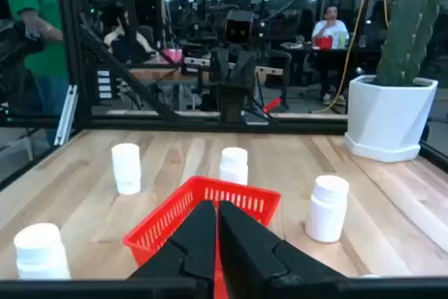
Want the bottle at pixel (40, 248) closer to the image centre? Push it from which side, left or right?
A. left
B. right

A.

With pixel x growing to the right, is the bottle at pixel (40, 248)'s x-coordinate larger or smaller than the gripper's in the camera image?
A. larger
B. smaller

B.

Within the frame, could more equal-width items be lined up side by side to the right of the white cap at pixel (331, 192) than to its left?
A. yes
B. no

B.

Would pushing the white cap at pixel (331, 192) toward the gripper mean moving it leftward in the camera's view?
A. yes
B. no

A.

